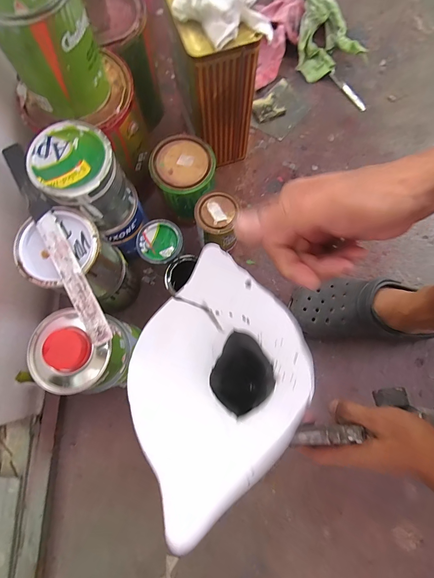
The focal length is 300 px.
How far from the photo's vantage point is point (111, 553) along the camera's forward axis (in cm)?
49.4

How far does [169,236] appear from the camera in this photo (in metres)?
0.507

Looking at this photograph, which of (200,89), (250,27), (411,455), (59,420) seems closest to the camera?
(411,455)

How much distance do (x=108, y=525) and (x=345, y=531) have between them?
0.392 metres

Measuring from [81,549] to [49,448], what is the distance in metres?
0.168

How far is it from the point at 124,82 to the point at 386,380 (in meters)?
0.650

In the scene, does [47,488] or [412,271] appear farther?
[412,271]

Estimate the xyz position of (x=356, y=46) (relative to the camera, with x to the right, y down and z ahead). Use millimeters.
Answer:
(282, -493, 617)

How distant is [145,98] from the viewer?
582mm

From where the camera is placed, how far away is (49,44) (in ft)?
1.106

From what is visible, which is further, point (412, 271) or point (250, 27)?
point (412, 271)

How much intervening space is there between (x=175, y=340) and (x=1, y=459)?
1.599 ft

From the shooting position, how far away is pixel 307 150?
2.139 ft

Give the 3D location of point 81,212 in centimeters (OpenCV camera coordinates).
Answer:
(-17.1, -9.7, 38.4)

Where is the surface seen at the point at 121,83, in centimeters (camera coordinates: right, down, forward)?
(-14.1, -30.3, 44.8)

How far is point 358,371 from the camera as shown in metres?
0.550

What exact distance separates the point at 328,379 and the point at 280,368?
354mm

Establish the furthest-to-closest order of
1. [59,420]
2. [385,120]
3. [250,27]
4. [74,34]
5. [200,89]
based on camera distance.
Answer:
[385,120] > [59,420] > [200,89] > [250,27] > [74,34]

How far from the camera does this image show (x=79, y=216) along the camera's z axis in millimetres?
381

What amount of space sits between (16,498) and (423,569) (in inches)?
25.72

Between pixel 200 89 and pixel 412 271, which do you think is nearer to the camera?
pixel 200 89

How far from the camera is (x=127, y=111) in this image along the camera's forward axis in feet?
1.431

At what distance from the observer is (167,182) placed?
1.603 ft
